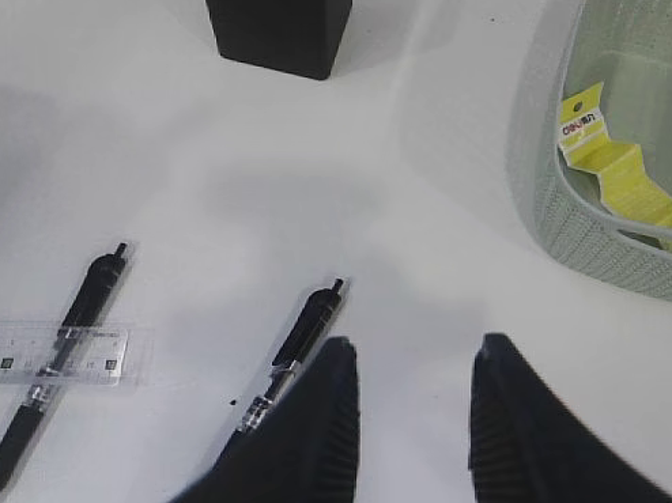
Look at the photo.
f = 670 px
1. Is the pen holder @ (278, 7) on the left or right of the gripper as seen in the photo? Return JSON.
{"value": "left"}
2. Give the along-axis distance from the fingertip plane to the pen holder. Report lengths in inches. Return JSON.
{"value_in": 11.9}
